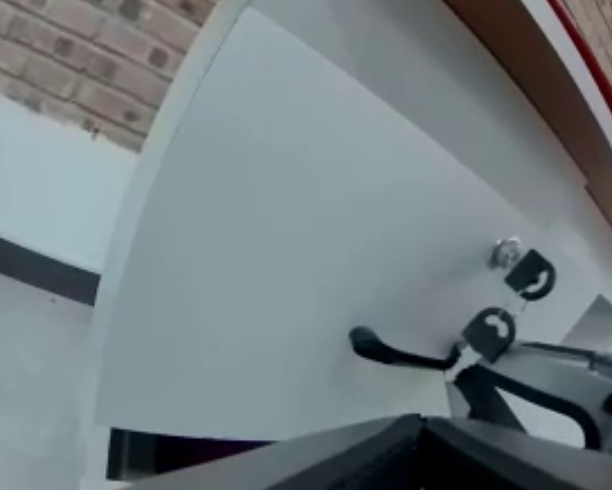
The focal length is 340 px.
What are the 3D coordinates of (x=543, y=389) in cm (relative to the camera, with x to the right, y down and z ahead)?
(10.6, 7.0, 12.4)

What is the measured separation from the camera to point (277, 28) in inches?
6.46

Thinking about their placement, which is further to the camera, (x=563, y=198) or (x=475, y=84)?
(x=563, y=198)

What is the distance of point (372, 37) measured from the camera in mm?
171

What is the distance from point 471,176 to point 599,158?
0.108m

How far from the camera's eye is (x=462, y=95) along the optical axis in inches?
7.66

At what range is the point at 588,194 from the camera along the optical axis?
0.914 ft

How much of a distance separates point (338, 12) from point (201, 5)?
0.593 m

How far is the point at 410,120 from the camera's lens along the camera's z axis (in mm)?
199

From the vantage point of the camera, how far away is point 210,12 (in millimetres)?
606

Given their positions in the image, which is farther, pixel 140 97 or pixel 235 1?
pixel 140 97

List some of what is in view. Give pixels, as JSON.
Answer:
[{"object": "key", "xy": [525, 273]}, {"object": "handle", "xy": [376, 342]}]

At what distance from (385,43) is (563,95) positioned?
0.379 feet

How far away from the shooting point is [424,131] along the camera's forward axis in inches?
8.01

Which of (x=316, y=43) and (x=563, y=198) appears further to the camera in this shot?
(x=563, y=198)

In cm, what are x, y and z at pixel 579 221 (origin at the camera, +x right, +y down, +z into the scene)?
(30.1, -2.9, 29.8)

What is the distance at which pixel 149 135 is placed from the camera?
0.180 metres
